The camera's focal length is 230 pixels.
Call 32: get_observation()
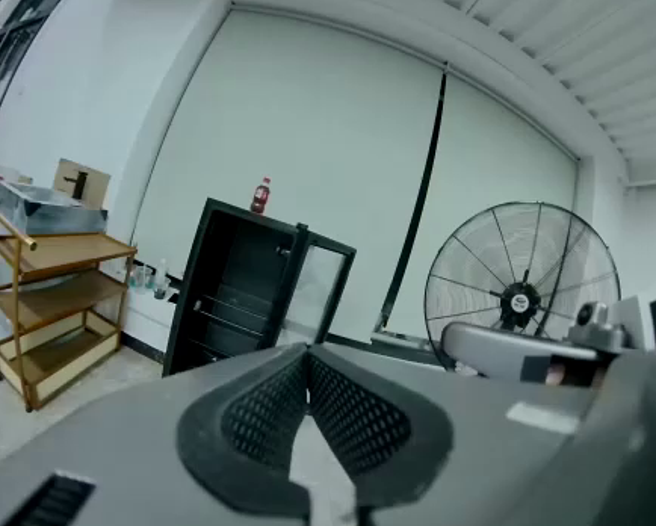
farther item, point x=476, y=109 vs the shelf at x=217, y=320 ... point x=476, y=109
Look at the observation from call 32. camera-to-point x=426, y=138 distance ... 1350 millimetres
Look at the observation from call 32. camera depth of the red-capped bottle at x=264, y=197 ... 886 millimetres
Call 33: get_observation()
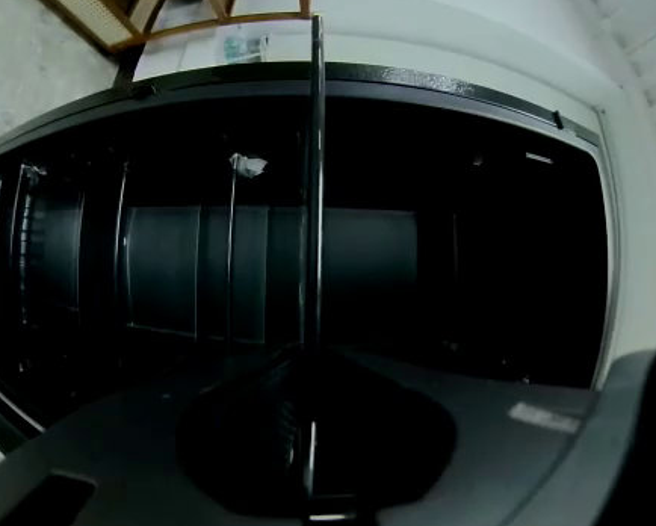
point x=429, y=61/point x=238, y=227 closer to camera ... point x=238, y=227
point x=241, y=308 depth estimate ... 426 millimetres
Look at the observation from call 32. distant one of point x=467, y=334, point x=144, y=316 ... point x=144, y=316
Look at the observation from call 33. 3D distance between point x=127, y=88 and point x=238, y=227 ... 312 millimetres
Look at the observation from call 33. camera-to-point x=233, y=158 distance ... 203 millimetres
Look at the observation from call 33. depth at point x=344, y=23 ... 599 millimetres
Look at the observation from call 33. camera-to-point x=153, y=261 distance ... 406 millimetres
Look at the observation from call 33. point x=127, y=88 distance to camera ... 116 millimetres
